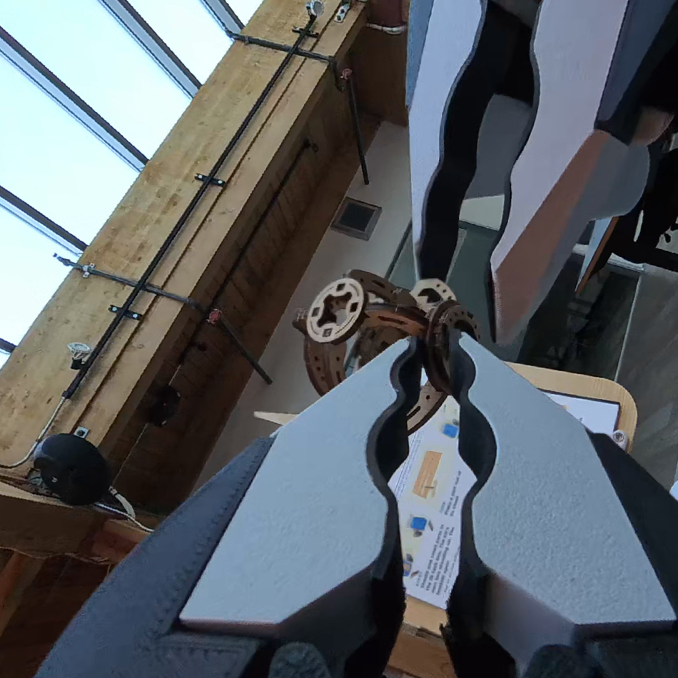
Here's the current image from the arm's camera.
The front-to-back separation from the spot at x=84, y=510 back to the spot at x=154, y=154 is 1.42 m.
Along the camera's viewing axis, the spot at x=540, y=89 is 0.13 m out.
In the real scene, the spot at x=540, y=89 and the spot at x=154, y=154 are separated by 4.62 m, point to point.
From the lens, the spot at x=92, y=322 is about 3.75 m away.
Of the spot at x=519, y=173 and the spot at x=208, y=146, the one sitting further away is the spot at x=208, y=146.
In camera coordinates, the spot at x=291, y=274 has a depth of 5.23 m.
